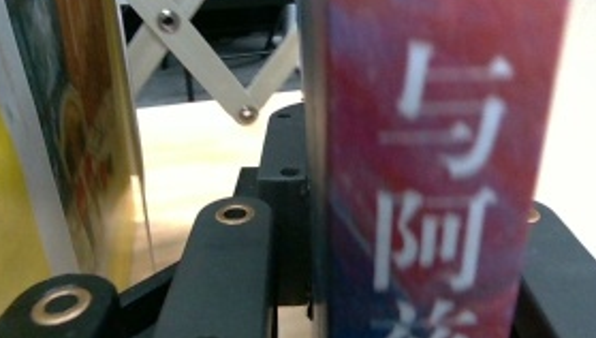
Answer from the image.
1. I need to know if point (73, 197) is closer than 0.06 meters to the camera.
no
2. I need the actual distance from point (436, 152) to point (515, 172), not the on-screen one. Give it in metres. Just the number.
0.009
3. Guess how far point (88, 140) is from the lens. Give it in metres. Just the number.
0.146
